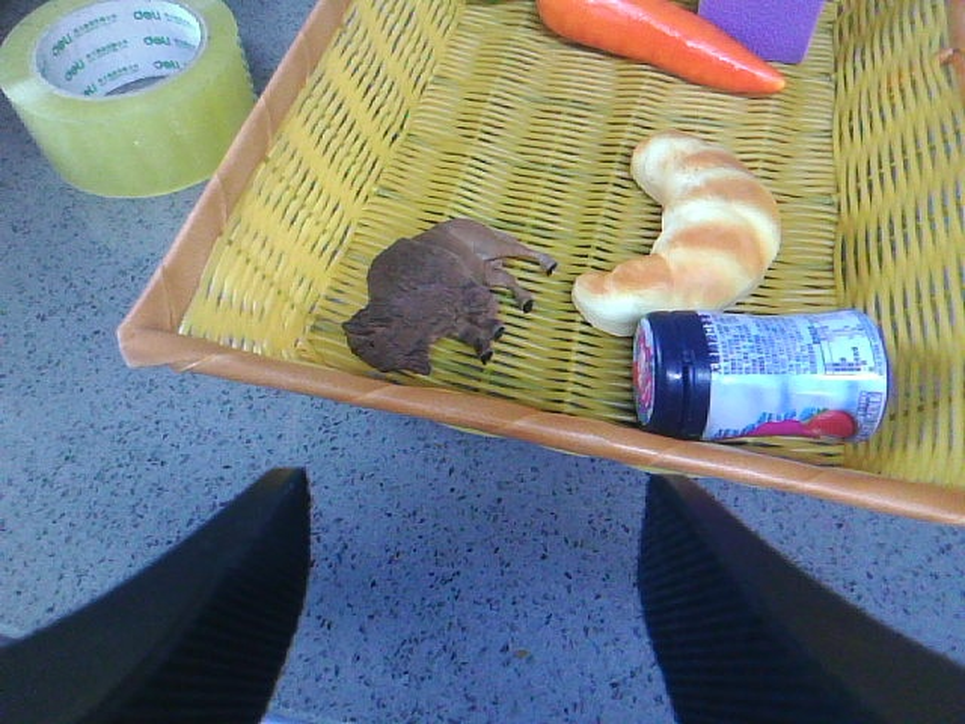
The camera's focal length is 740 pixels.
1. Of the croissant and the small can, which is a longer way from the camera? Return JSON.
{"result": "croissant"}
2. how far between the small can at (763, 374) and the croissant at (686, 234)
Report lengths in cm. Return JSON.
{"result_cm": 7.3}
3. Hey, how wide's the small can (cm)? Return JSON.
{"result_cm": 4.3}
